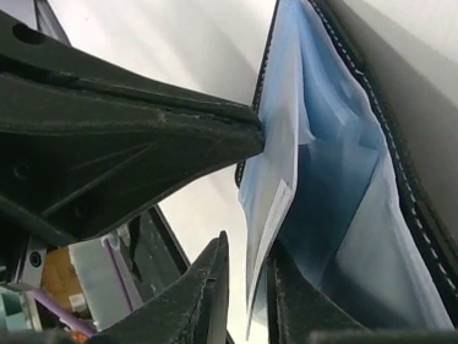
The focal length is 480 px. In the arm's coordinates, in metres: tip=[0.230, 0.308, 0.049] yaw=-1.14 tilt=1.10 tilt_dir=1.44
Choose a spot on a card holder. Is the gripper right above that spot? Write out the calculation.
Card holder: at (332, 189)
Going straight down, the gripper lands at: (334, 222)
Offset right in the picture ≈ 0.029 m
Offset up in the picture ≈ 0.027 m
Picture right, in the arm's axes = (cos(yaw), sin(yaw)) = (cos(-1.14), sin(-1.14)) = (0.418, -0.909)
Picture up, in the arm's axes = (-sin(yaw), cos(yaw)) = (0.909, 0.418)
Move = offset right × picture right + offset up × picture up = 0.029 × (0.418, -0.909) + 0.027 × (0.909, 0.418) = (0.037, -0.015) m
Target = tip + move = (0.230, 0.308) + (0.037, -0.015) = (0.267, 0.293) m
Length of the move = √(0.037² + (-0.015)²) = 0.040 m
Lined up (within 0.02 m)? 0.040 ≥ 0.02, so no
